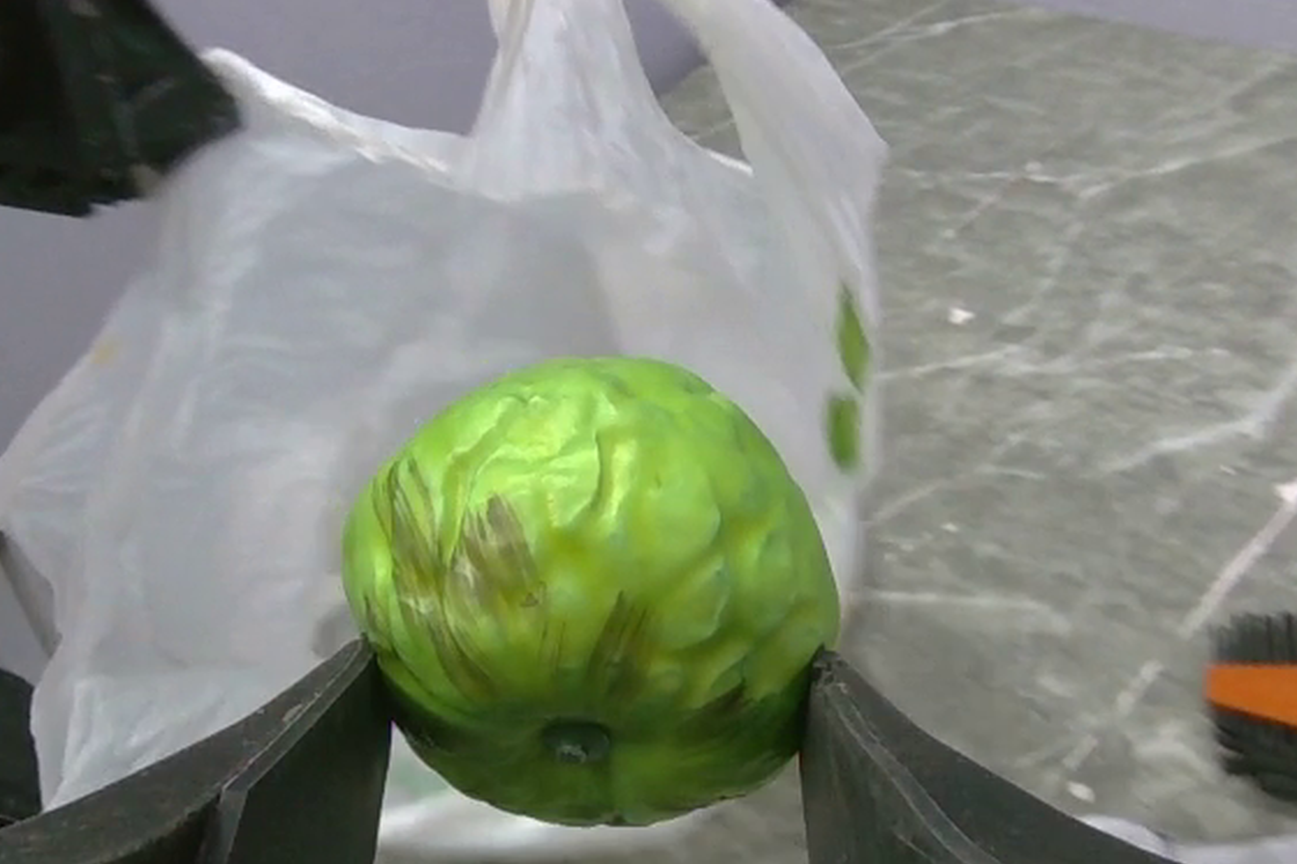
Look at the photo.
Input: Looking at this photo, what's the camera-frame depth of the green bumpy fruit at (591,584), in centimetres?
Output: 12.1
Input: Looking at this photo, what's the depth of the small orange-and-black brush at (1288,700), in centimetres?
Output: 34.5
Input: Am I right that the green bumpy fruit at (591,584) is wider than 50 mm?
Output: yes
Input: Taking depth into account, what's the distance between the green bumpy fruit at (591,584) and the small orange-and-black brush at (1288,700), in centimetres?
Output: 32.6
